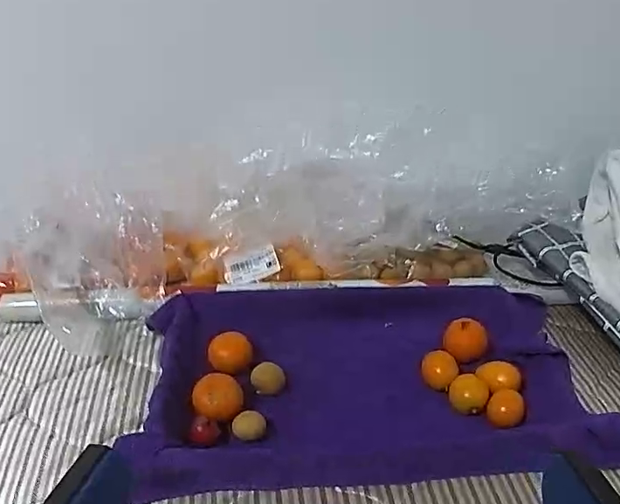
Work out how far pixel (572, 339) is from the camera's viewpoint. Answer in a sentence. -> It's roughly 51.9 cm from the lens.
Which would the camera see as farther away: pixel (507, 282) or pixel (407, 409)? Answer in a sentence. -> Pixel (507, 282) is more distant.
Find the depth of pixel (565, 390). Tell me briefly. -> Depth: 39.8 cm.
Can you measure pixel (565, 390) to pixel (507, 282)? Tell me briefly. -> ~18.8 cm
Range to pixel (173, 20)? Tell me briefly. -> Looks like 54.8 cm.
